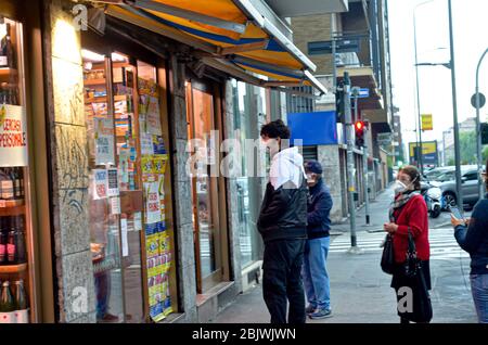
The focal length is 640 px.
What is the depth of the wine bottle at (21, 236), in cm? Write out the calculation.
Endpoints: (19, 216), (21, 262)
Actual size ≈ 32.3 cm
Size in the image = √((21 - 19)² + (262 - 216)²) = 46 px
Depth = focal length · actual size / size in the image = 640 · 32.3 / 46 = 449.4 cm
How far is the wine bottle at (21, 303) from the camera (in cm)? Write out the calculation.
Endpoints: (21, 279), (22, 323)
Actual size ≈ 29.8 cm
Size in the image = √((22 - 21)² + (323 - 279)²) = 44 px
Depth = focal length · actual size / size in the image = 640 · 29.8 / 44 = 433.5 cm
